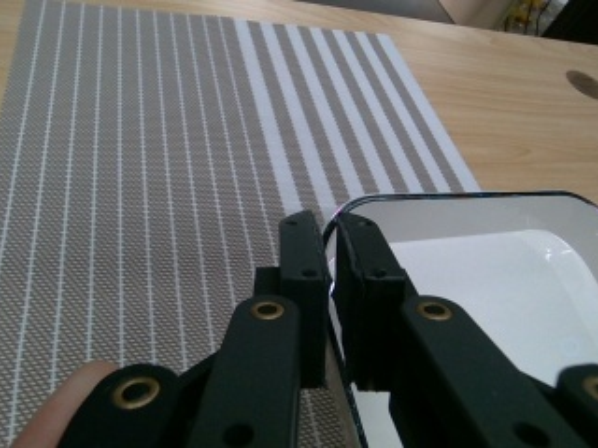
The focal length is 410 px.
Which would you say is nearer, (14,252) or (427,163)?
(14,252)

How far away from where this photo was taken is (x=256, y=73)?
30.0cm

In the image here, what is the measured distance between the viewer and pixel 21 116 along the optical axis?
0.224m

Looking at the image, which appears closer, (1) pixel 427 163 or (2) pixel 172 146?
(2) pixel 172 146

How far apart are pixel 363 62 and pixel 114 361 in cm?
29.7

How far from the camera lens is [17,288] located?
0.567 feet

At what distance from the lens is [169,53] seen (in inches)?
11.35

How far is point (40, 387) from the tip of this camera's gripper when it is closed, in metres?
0.129

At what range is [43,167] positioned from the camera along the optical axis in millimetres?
209

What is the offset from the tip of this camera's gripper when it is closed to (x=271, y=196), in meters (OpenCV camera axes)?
(-0.023, -0.023, 0.124)

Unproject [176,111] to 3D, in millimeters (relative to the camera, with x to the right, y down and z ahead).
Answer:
(-78, -72, 257)

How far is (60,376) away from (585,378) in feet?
0.575

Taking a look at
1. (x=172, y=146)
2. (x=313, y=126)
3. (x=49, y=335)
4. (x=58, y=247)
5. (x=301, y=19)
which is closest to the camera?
(x=49, y=335)

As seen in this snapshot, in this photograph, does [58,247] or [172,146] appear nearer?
[58,247]

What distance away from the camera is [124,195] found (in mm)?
213

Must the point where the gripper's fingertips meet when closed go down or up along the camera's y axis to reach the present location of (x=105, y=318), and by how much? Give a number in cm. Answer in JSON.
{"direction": "down", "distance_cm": 3.4}

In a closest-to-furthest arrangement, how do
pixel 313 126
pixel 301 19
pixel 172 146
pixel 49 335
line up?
1. pixel 49 335
2. pixel 172 146
3. pixel 313 126
4. pixel 301 19

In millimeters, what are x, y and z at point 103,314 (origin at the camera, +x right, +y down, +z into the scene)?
(-86, 40, 176)

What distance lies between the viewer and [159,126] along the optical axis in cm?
24.6

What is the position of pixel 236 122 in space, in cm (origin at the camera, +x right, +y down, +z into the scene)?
(-4.1, -6.7, 26.5)

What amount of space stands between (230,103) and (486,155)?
0.654ft

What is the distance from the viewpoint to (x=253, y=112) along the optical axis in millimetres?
275

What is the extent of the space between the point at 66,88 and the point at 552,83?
444mm

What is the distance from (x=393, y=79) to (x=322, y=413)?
10.77 inches

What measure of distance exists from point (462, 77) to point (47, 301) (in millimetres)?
373

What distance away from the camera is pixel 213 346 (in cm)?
18.2

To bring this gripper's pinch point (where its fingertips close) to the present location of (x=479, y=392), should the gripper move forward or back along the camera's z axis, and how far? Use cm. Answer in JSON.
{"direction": "back", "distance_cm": 6.2}
